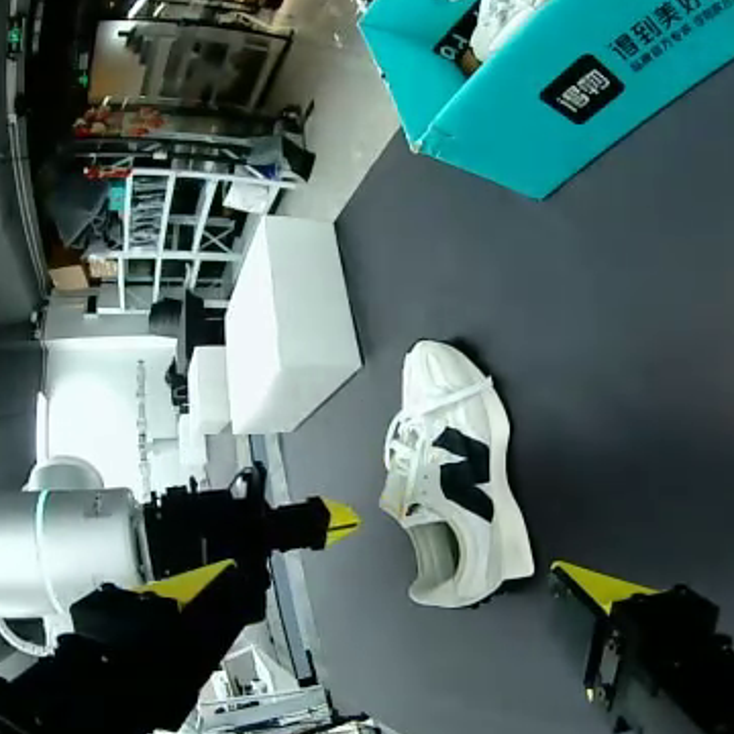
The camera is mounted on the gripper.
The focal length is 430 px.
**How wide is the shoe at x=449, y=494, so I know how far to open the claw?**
11.8 centimetres.

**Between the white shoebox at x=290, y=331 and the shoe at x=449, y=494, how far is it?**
37.8 centimetres.

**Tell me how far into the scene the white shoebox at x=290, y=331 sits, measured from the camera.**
63.4 centimetres.

